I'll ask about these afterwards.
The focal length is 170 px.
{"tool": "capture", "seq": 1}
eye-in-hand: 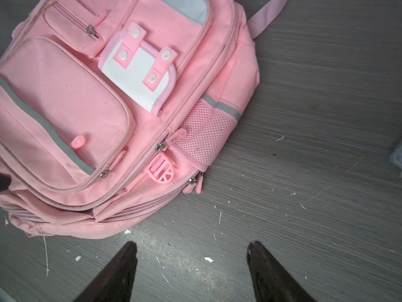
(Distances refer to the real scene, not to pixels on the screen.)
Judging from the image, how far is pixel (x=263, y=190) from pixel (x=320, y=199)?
70 millimetres.

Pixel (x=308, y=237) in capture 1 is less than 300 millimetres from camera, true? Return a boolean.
True

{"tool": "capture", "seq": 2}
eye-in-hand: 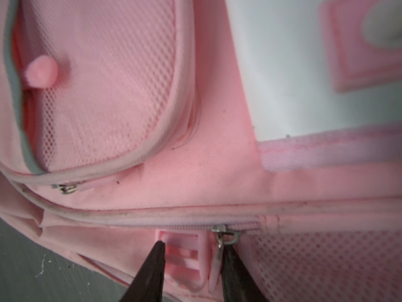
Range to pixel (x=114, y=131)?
63 millimetres.

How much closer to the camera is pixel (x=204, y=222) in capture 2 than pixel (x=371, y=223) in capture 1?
130 millimetres.

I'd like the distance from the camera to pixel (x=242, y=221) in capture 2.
77 millimetres.

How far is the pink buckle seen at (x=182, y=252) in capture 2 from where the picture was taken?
86 millimetres.

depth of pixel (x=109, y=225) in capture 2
101 millimetres.

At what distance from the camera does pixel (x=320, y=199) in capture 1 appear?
225 millimetres.

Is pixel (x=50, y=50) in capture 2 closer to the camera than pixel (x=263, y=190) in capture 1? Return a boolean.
True

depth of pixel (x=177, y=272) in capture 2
84 millimetres.

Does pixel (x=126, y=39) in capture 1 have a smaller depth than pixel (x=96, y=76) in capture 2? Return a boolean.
False

